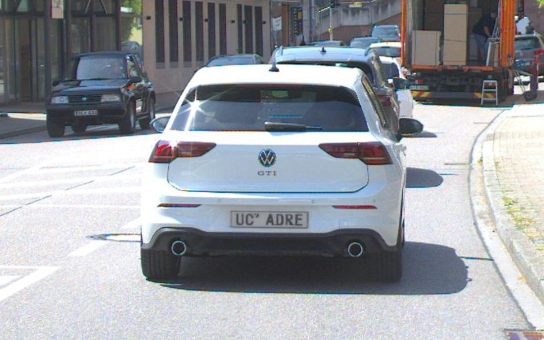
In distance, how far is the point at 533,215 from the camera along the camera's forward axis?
66.1 ft

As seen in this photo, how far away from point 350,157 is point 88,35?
152 ft

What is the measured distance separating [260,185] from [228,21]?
207 ft

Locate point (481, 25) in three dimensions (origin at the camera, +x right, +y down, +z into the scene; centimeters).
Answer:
(555, -381, 5893)

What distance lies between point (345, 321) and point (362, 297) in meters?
1.28

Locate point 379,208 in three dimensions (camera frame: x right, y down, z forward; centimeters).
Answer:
(69, 25, 1431)

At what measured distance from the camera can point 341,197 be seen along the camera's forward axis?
1418cm

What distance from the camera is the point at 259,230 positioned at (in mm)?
14266

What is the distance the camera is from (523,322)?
12952 millimetres

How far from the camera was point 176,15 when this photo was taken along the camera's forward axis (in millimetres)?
69935

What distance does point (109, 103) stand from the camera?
4447cm

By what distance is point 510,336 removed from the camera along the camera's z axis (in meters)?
12.3

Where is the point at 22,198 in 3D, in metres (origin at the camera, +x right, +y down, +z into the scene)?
(-2.62, 0.29, 23.56)

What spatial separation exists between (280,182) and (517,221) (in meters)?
5.67

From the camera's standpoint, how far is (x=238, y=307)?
44.4 ft

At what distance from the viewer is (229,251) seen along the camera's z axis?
14.3 meters

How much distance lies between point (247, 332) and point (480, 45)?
155 feet
